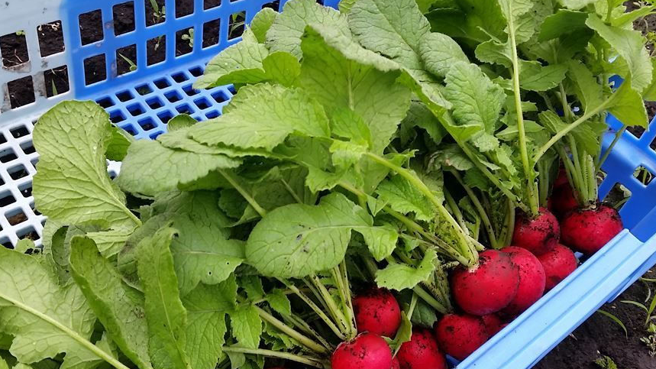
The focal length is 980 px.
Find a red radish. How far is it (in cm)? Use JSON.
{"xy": [486, 284], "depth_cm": 59.2}
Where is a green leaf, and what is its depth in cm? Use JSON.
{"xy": [7, 300], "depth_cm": 51.9}
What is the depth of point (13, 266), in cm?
52.1
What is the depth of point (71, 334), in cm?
52.3
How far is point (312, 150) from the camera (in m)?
0.550
